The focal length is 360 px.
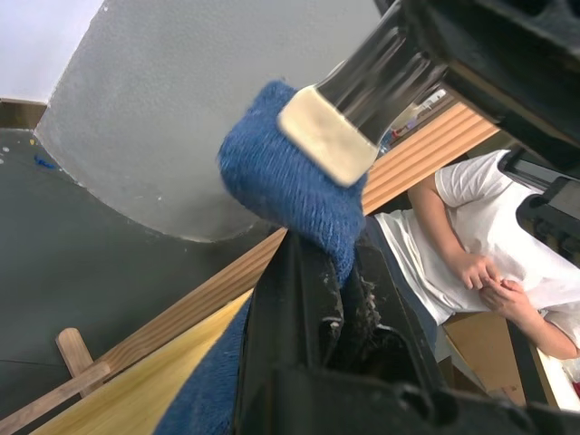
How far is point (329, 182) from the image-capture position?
7.1cm

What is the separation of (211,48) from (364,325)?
2.853 ft

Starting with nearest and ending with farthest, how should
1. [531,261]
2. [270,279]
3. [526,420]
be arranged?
[526,420], [270,279], [531,261]

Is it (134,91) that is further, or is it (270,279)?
(134,91)

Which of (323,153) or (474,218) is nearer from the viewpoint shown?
(323,153)

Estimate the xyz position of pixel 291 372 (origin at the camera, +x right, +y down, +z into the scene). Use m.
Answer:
(0.001, 0.022, 0.050)

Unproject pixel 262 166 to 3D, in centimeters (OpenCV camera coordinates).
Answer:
(-0.5, -1.0, 6.9)

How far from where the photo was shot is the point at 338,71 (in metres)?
0.071

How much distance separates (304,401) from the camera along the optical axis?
0.153 feet

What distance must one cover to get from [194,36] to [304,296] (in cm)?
88.4

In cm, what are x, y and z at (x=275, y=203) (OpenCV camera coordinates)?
(-0.2, -0.3, 7.0)

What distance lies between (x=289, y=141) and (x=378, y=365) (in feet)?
0.143

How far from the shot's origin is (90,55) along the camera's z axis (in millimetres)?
859

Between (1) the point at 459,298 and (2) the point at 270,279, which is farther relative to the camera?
(1) the point at 459,298

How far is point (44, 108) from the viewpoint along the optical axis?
96.4 centimetres

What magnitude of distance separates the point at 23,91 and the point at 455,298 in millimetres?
1174

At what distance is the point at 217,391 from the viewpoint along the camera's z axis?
7.0cm

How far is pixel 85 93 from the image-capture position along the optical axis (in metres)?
0.920

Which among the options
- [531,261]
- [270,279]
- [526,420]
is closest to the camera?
[526,420]

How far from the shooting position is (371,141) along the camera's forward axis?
0.241 feet

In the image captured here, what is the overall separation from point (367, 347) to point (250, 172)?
0.038 meters

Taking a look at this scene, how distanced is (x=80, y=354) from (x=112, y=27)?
2.434 ft

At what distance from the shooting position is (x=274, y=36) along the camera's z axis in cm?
75.0
